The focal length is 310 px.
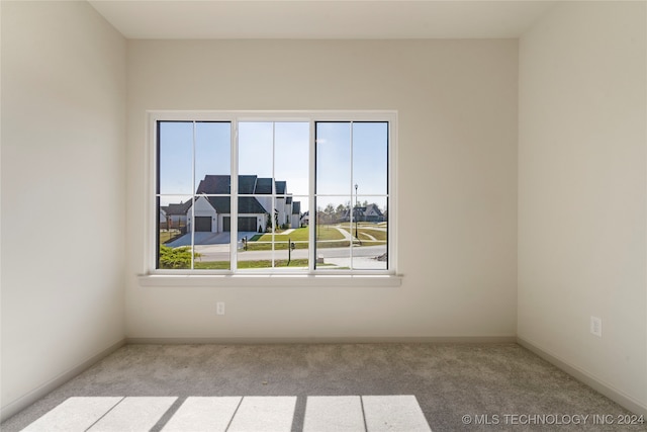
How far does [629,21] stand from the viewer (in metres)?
1.97

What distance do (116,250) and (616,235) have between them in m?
3.93

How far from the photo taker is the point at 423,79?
2959 millimetres

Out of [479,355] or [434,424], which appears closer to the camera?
[434,424]

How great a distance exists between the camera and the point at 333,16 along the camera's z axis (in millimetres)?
2621

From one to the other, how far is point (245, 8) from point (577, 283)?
3.38 m

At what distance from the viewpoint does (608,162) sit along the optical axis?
2094 millimetres

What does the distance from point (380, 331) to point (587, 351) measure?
1.55 m

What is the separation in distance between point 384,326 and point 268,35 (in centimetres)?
296

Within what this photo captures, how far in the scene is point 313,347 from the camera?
2.83 meters

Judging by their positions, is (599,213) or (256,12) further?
(256,12)

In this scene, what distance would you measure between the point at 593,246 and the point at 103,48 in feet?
13.8

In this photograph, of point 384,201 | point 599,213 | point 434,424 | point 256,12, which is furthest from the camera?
point 384,201

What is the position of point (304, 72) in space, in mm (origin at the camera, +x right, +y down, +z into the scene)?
(-180, -1381, 2959)

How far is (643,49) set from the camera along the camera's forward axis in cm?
189

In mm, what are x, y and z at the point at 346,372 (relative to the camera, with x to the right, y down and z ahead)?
(176, 1215, 2385)

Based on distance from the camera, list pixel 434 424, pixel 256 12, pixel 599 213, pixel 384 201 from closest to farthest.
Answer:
1. pixel 434 424
2. pixel 599 213
3. pixel 256 12
4. pixel 384 201

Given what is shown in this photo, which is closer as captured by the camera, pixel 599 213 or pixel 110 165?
pixel 599 213

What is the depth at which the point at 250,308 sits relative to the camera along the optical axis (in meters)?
2.93

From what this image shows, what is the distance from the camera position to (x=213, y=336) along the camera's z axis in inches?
115

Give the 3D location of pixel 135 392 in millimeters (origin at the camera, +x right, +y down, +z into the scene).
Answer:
(-1310, 1228, 2148)

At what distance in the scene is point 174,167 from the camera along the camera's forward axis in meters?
3.08

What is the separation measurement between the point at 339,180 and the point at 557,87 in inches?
77.5
